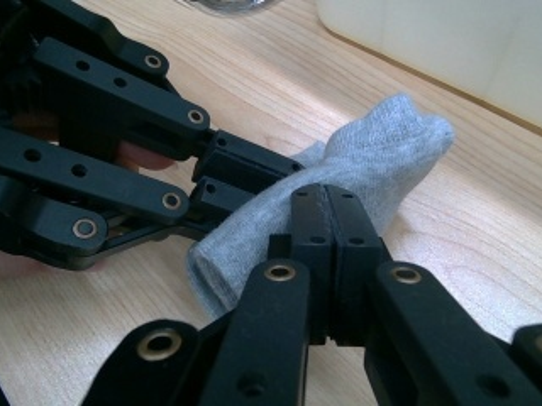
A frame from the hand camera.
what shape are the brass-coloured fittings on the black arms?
round, like little rings

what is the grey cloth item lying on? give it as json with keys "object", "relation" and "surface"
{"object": "grey cloth item", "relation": "on", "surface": "light wooden table"}

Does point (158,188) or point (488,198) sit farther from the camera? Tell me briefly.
It's point (488,198).

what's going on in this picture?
two black grippers are holding a bunched-up grey sock over a light wood surface, with part of a whitish container at the top right.

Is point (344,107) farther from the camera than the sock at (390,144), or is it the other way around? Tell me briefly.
Point (344,107) sits farther back.

